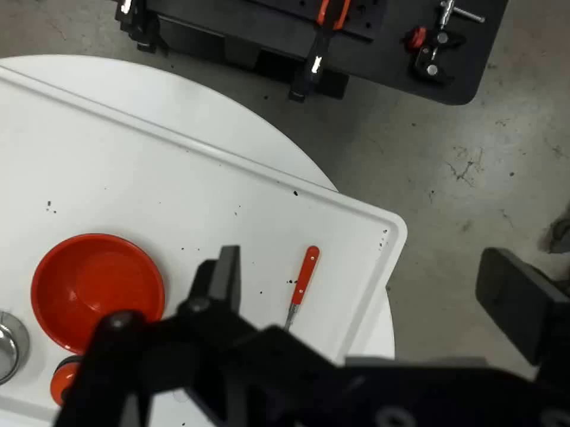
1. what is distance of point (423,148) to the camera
About 131.4 cm
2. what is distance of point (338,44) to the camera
About 48.6 cm
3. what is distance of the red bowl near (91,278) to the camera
About 58.9 cm
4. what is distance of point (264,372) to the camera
About 8.6 cm
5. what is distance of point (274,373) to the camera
About 8.6 cm
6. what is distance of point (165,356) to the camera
About 11.0 cm
